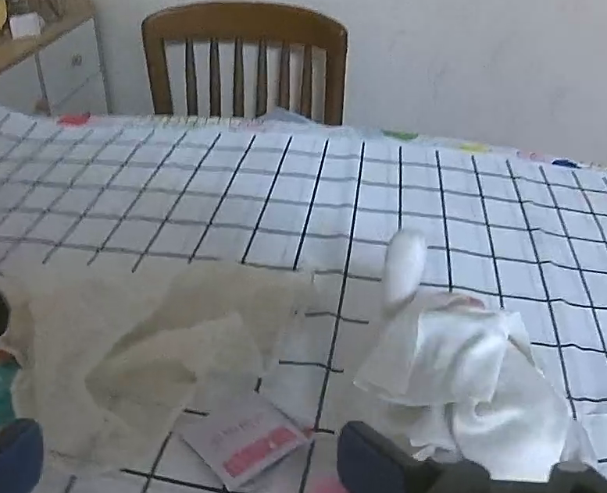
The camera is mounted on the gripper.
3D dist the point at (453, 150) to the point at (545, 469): 18.3 inches.
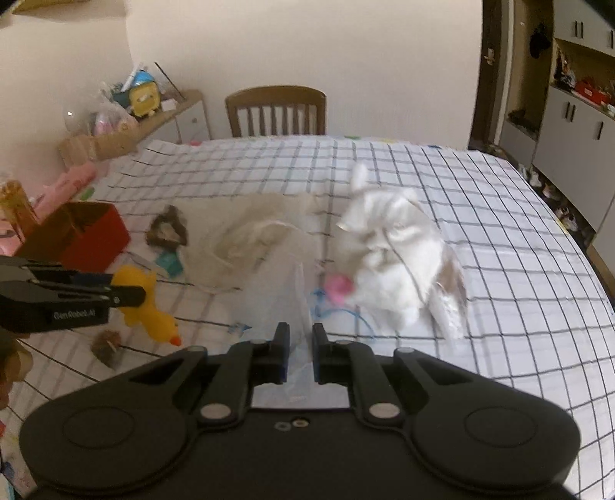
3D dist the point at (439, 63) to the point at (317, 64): 22.1 inches.
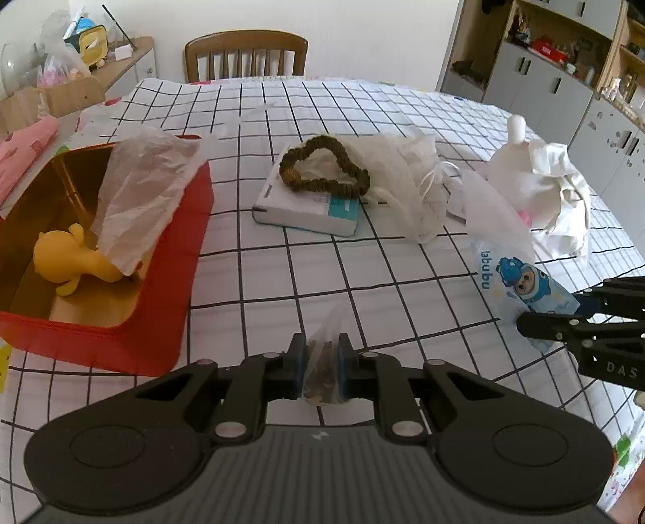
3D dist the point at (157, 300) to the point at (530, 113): 107.1 inches.
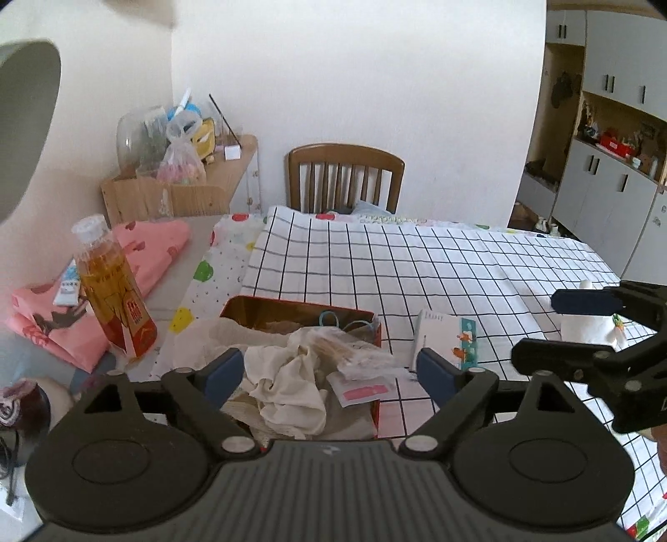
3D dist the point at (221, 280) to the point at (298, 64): 38.6 inches.
